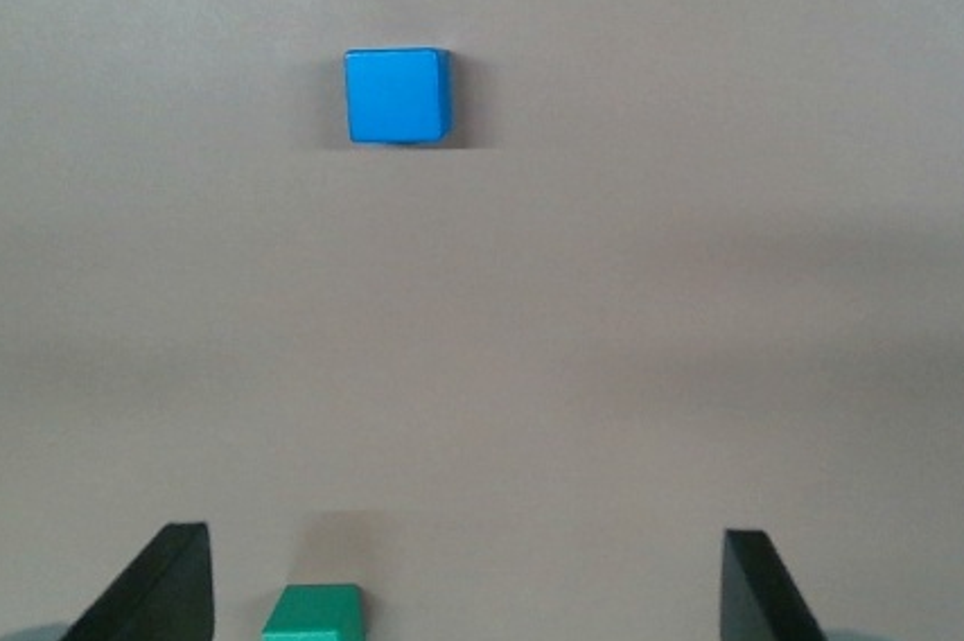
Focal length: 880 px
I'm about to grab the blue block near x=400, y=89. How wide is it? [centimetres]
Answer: 5.5 cm
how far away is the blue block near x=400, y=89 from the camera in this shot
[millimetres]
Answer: 464 mm
